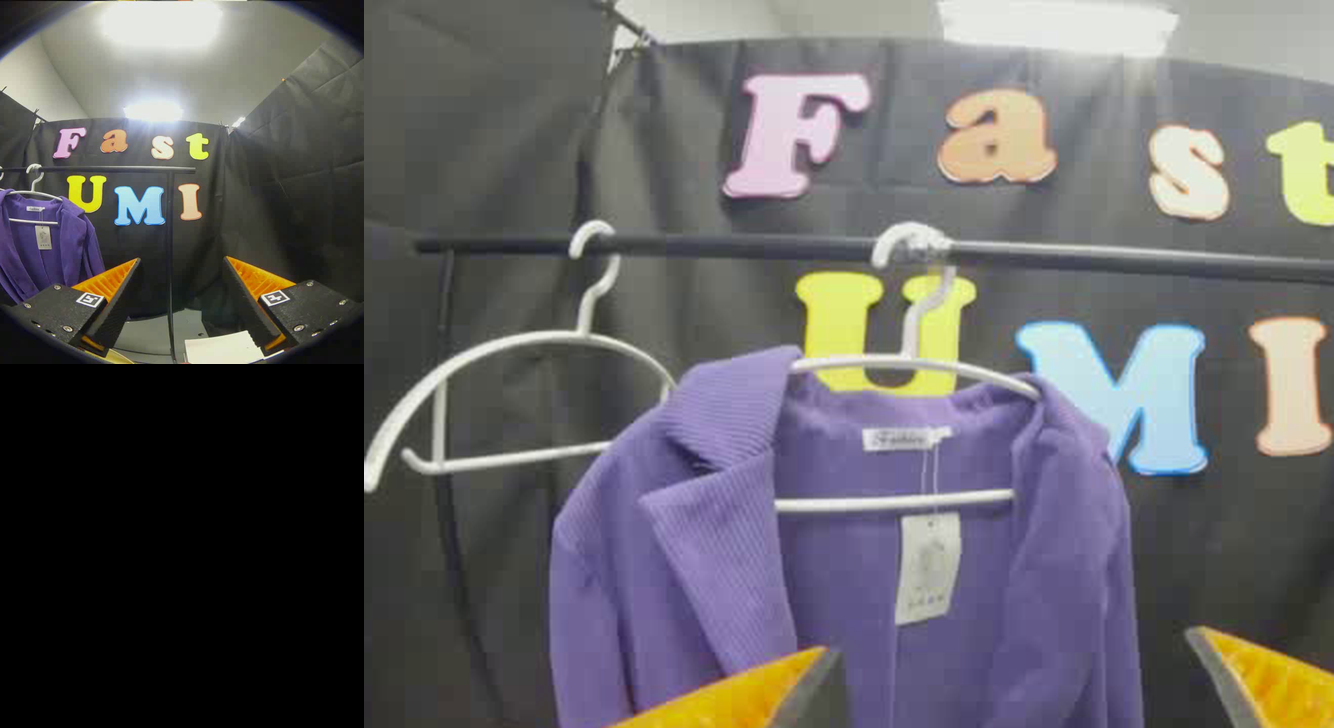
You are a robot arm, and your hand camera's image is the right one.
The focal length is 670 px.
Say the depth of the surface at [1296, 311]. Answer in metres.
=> About 0.978m.
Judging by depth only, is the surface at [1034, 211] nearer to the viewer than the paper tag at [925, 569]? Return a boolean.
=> False
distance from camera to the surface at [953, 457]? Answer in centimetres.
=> Its depth is about 45.7cm.
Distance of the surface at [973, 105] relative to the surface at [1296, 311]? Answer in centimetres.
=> It comes to 82.0cm.
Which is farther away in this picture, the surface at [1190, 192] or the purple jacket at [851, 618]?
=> The surface at [1190, 192] lies farther out.
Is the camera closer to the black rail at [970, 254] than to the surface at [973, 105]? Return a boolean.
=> True
